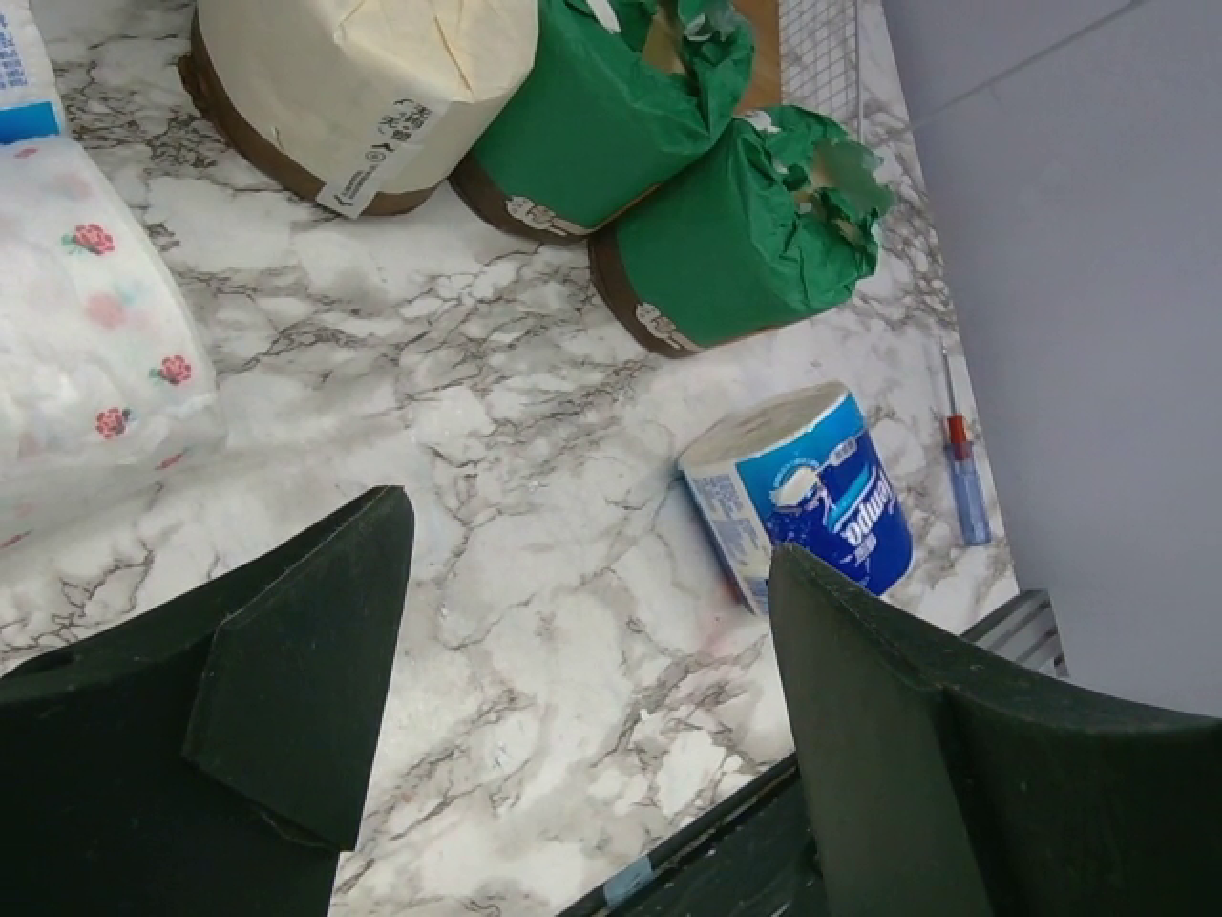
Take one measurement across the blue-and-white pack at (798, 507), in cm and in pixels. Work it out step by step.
Real span ≈ 10.5 cm
Endpoints: (716, 544), (884, 470)
Apparent span = sqrt((884 - 716)^2 + (544 - 470)^2) = 184 px
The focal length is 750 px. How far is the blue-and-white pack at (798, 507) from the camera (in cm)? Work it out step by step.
Distance = focal length * real span / apparent span = 750 * 10.5 / 184 = 42.8 cm
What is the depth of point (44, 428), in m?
0.199
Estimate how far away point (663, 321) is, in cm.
43.9
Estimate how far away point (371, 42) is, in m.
0.257
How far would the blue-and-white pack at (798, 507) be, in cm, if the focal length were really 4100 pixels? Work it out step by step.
Distance = focal length * real span / apparent span = 4100 * 10.5 / 184 = 234.0 cm
